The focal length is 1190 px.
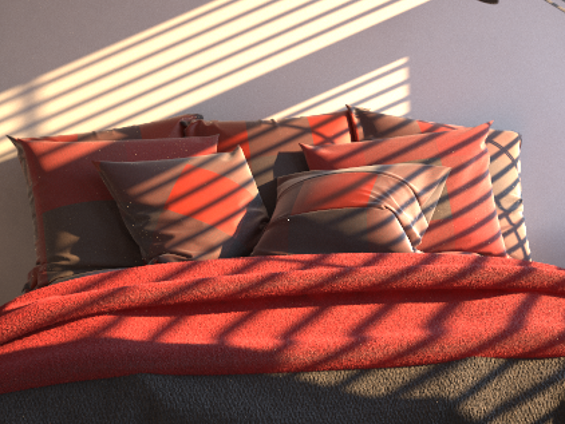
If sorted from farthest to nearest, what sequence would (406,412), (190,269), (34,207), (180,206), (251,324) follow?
(34,207) > (180,206) > (190,269) > (251,324) > (406,412)

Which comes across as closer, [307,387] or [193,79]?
[307,387]

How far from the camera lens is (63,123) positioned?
16.2ft

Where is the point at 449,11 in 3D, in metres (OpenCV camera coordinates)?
(0.70, -0.85, 4.99)

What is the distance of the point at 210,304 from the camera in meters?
3.12

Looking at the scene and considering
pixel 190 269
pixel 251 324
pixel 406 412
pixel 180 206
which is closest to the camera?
pixel 406 412

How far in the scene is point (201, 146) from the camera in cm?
458

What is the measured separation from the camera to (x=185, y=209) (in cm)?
416

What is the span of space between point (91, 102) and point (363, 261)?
195 centimetres

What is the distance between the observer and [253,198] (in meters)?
4.37

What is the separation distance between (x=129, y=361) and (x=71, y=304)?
0.91ft

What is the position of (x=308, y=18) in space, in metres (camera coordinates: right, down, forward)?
(0.11, -0.81, 4.96)

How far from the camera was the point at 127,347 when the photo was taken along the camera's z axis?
2858 mm

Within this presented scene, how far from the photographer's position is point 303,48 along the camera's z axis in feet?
16.3

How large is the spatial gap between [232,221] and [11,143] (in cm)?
125

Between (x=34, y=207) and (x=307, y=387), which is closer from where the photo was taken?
(x=307, y=387)

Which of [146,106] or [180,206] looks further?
[146,106]

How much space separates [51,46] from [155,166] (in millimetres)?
948

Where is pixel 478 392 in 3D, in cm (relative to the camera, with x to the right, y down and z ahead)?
(47, 43, 280)

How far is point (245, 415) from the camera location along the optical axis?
2.74 meters

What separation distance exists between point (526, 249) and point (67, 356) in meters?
2.31

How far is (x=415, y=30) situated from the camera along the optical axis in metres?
4.99

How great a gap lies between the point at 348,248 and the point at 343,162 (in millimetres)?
619
